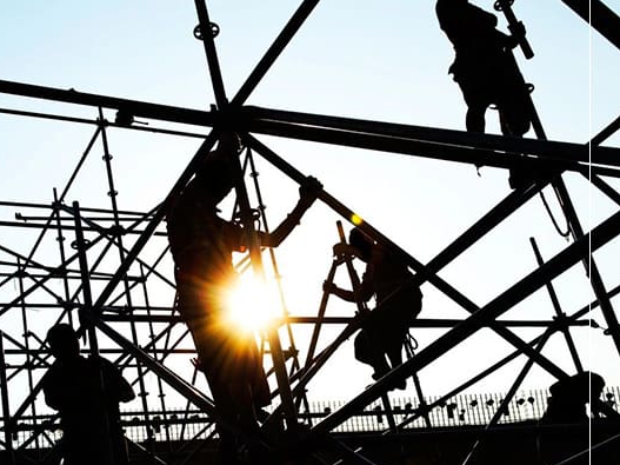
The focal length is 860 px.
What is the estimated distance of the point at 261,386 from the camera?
537 cm

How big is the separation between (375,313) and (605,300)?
1.41 m

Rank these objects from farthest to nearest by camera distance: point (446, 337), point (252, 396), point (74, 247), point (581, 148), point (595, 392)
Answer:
point (74, 247), point (595, 392), point (252, 396), point (446, 337), point (581, 148)

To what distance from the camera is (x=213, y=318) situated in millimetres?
5725

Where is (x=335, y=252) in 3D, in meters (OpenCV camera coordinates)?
(0.21, 0.16, 6.87)

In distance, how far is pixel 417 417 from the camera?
7051mm

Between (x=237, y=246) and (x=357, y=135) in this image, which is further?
(x=237, y=246)

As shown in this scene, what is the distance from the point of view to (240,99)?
17.0 feet

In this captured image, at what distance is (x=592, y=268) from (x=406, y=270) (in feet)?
7.72

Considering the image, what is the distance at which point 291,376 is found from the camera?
22.0 feet

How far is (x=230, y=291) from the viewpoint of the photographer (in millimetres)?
5745

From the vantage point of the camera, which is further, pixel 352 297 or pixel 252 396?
pixel 352 297

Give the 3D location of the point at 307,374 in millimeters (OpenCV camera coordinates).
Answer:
(-16, 954, 5751)

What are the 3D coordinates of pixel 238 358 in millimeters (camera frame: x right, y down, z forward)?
(-452, 794, 5406)

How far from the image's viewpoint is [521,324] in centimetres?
708

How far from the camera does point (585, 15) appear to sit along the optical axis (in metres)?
3.14

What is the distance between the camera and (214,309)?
573cm

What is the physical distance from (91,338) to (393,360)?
257 cm

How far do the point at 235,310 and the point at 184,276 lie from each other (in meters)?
0.57

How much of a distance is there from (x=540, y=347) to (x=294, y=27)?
10.5ft

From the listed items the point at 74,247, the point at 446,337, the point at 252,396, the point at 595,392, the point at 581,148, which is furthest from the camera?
the point at 74,247

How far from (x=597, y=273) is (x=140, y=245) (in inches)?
121

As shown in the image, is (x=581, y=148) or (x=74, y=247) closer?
(x=581, y=148)
